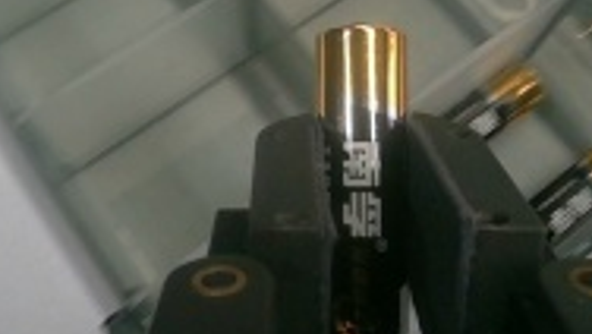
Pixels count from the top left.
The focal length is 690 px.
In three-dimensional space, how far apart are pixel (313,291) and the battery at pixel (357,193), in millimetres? 23 millimetres
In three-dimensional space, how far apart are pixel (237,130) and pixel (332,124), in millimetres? 103 millimetres
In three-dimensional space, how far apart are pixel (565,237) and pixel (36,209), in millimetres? 139 millimetres
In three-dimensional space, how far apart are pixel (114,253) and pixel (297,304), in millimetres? 122 millimetres
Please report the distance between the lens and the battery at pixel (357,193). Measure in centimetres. 9.3 centimetres
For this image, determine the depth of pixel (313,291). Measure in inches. 2.9 inches
